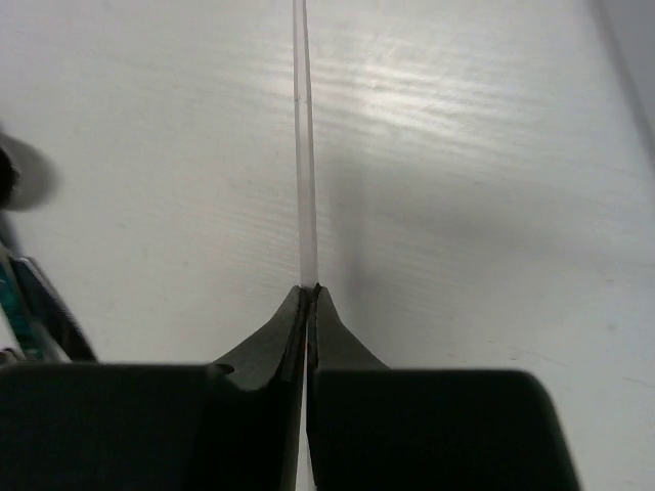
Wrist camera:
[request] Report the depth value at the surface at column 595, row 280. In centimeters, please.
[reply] Close to 19.2 cm.
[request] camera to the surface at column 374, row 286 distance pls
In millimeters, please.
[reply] Roughly 208 mm from the viewpoint.
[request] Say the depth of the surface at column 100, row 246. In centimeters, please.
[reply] About 22.4 cm.
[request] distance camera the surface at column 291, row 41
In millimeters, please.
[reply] Roughly 185 mm from the viewpoint.
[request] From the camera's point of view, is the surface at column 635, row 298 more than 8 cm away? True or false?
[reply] true
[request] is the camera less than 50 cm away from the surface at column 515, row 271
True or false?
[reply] true
